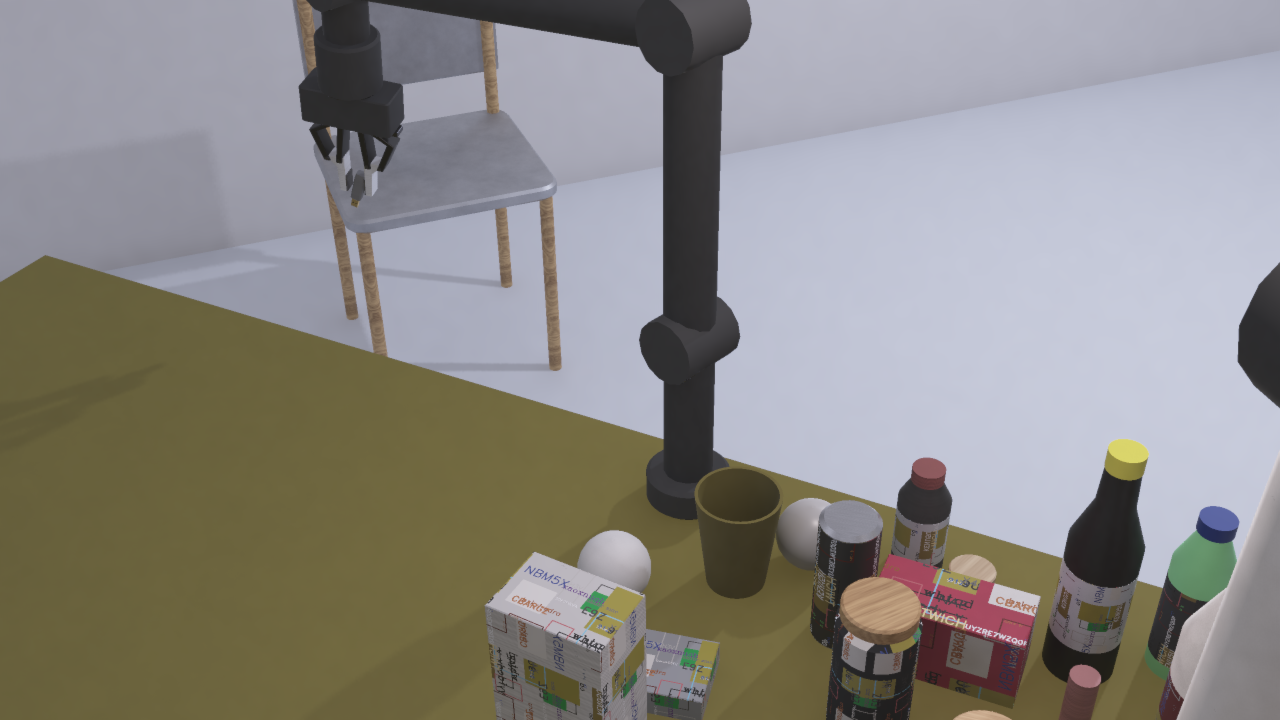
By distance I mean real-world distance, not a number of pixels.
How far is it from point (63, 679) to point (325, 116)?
644mm

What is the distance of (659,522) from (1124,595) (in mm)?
440

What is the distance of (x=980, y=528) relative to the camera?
8.603 feet

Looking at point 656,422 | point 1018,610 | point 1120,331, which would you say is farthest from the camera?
point 1120,331

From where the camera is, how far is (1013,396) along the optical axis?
2.968m

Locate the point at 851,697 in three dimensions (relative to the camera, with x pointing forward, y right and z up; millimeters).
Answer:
(1077, 165, -264)

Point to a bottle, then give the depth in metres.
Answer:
(1192, 582), 1.107 metres

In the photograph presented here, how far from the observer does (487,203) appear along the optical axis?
277.0 centimetres

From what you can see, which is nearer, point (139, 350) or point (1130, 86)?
point (139, 350)

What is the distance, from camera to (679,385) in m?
1.274

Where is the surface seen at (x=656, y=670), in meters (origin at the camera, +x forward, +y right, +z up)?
(1.152, 0.014, -0.260)

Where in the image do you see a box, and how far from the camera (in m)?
(679, 674), 1.148 m

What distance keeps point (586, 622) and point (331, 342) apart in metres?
0.743

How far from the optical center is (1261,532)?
0.662 m

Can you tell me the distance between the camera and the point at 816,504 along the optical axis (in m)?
1.262

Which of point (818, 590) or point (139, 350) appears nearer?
point (818, 590)

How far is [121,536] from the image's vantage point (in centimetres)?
133.7

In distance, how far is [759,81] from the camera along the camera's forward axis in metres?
3.853

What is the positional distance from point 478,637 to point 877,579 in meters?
0.367
